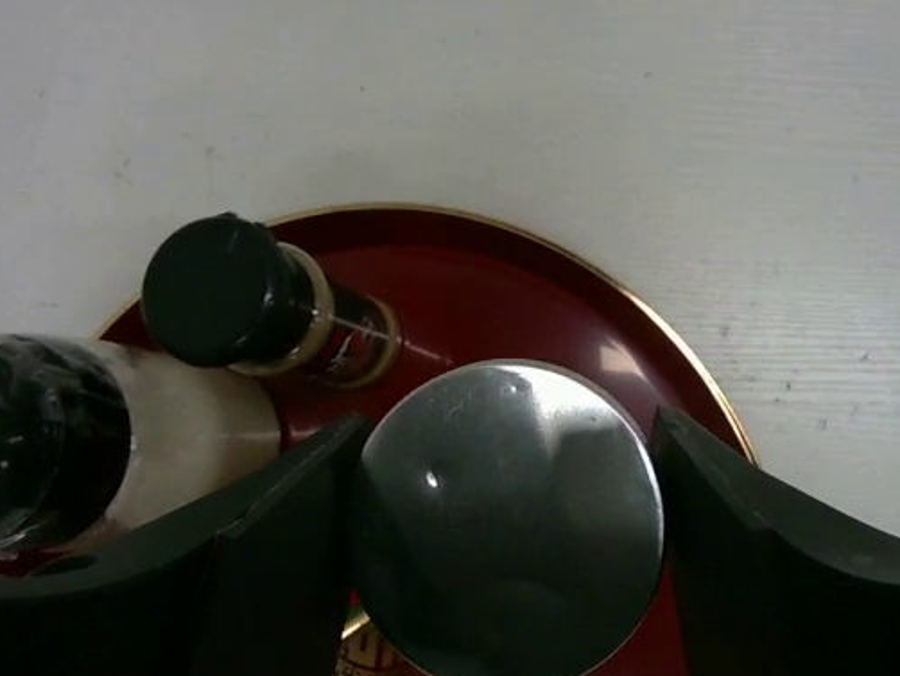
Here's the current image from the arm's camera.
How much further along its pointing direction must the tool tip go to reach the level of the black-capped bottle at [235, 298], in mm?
It's 45 millimeters.

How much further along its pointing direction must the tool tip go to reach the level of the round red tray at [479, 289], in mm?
It's 119 millimeters.

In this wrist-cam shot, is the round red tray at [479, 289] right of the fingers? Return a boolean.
False

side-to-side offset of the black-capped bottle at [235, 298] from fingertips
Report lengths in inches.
Maybe 2.9 inches left.

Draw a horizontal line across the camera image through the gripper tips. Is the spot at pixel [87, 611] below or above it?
The spot at pixel [87, 611] appears below the gripper tips in the camera image.

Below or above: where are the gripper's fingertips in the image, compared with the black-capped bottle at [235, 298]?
In the image, the gripper's fingertips are below the black-capped bottle at [235, 298].

